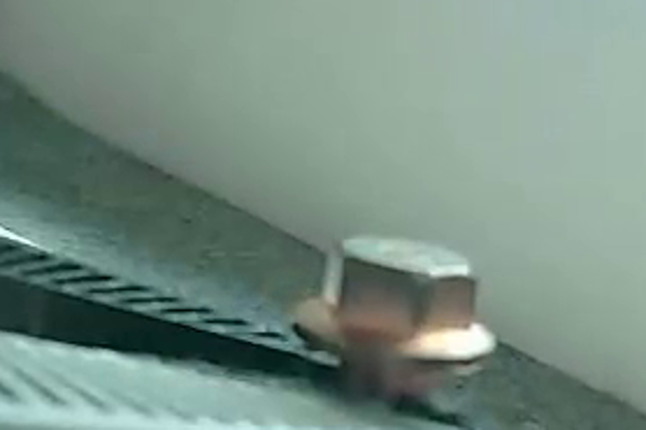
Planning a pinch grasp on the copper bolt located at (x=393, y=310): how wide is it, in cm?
1.8 centimeters
